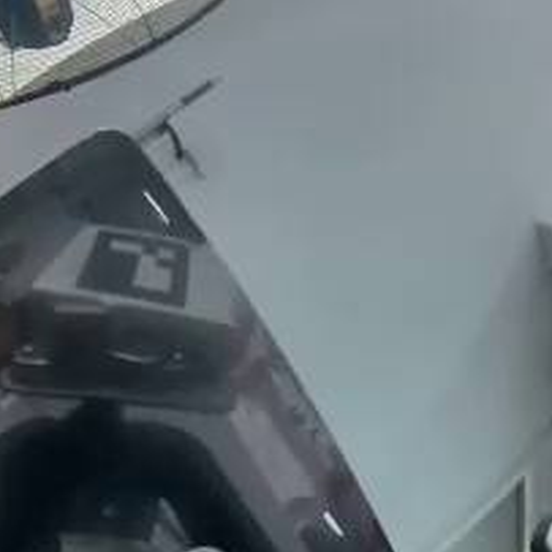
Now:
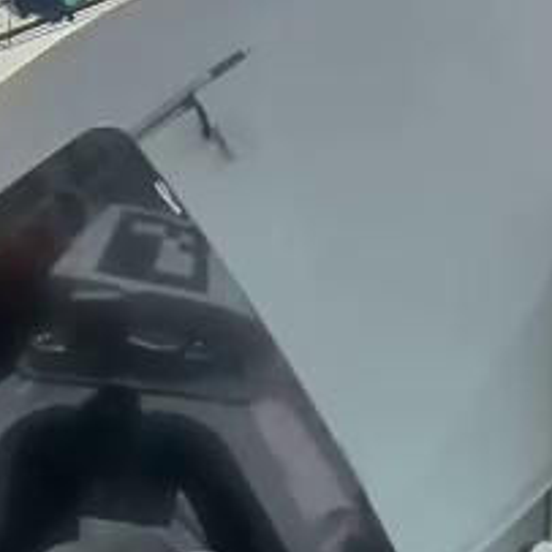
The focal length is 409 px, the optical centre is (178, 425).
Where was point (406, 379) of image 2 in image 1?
[371, 377]
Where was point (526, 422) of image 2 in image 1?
[491, 418]
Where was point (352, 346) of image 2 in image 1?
[318, 347]
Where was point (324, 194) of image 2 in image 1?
[289, 207]
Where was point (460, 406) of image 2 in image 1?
[425, 403]
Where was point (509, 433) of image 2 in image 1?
[475, 428]
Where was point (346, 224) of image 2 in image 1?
[310, 234]
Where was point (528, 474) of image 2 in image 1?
[497, 469]
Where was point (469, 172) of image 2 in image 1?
[426, 184]
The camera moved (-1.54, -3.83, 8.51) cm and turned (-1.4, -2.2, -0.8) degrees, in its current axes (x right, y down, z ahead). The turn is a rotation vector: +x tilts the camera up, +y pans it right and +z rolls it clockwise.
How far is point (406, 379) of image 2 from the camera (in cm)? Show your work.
In image 1: (371, 377)
Lens distortion: too large to triangulate
Depth by eye ≈ 119.9 cm
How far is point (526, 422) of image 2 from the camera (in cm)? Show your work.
In image 1: (491, 418)
Lens distortion: too large to triangulate
Depth by eye ≈ 145.0 cm
